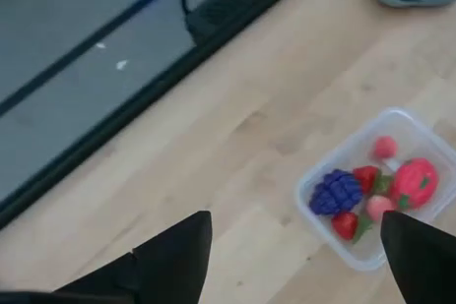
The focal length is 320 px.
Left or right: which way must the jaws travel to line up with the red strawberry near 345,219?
Right.
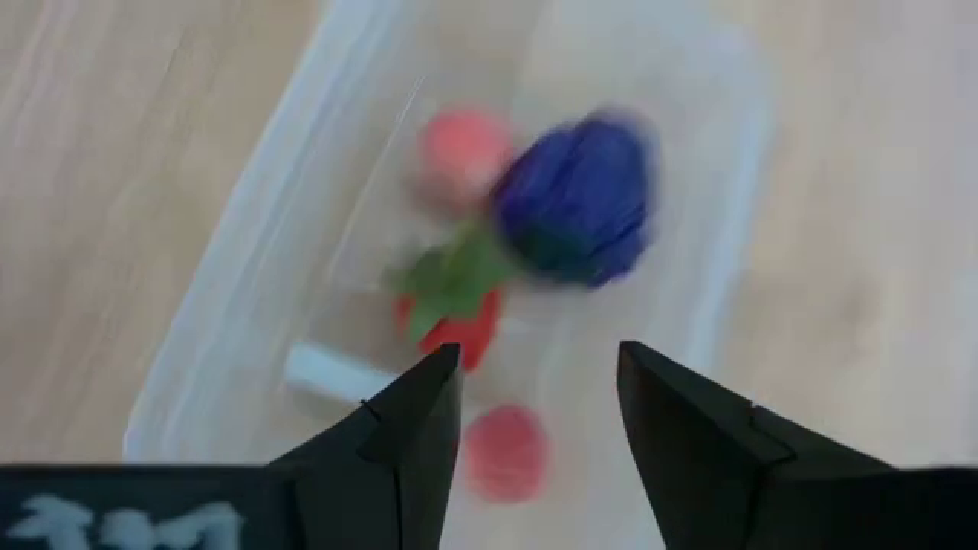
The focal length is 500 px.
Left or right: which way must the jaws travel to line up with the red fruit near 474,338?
Left.
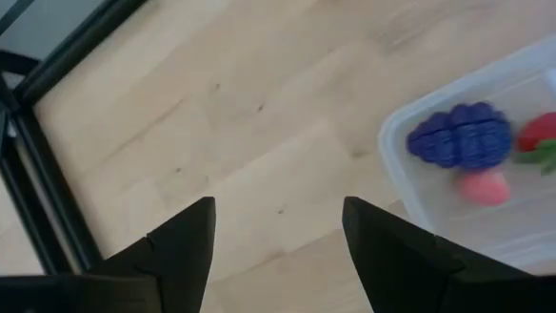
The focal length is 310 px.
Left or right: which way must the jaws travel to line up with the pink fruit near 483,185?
Right.
